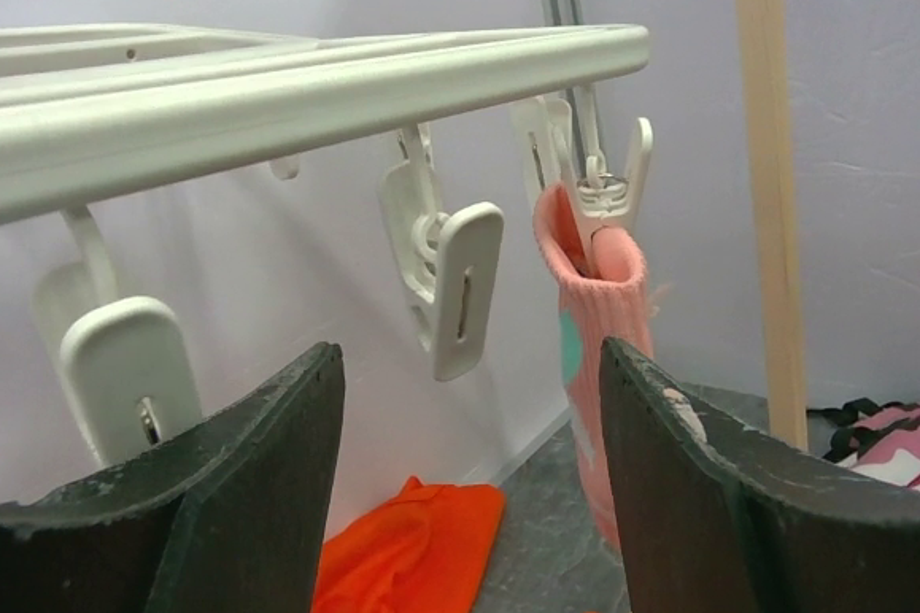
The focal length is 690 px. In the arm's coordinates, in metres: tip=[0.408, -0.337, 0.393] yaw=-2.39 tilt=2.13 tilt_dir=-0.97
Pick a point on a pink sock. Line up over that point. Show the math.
Pink sock: pixel (601, 291)
Going straight down, the gripper lands at: (470, 356)
Offset right in the image ≈ 0.035 m
Offset up in the image ≈ 0.045 m
Image right, in the arm's axes = (cos(yaw), sin(yaw)) = (cos(-2.39), sin(-2.39)) = (-0.731, -0.683)
Image up, in the arm's axes = (-sin(yaw), cos(yaw)) = (0.683, -0.731)
Move = offset right * image right + offset up * image up = 0.035 * (-0.731, -0.683) + 0.045 * (0.683, -0.731) = (0.005, -0.057) m
Goal = tip + move = (0.408, -0.337) + (0.005, -0.057) = (0.413, -0.394) m
Length of the move = sqrt(0.005^2 + (-0.057)^2) = 0.057 m
Lined up already (within 0.02 m)? 0.057 >= 0.02, so no
